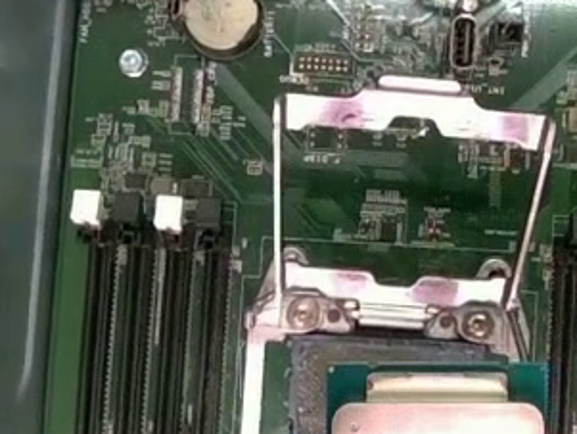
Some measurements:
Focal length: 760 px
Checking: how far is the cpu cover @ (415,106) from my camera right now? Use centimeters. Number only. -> 16.1
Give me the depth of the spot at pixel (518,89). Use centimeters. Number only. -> 20.3
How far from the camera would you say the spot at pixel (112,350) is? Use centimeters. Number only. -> 21.3
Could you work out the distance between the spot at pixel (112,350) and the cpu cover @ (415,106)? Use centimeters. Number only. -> 10.7
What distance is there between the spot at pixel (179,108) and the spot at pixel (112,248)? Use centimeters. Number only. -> 4.1
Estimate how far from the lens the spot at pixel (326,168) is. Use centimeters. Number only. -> 20.8
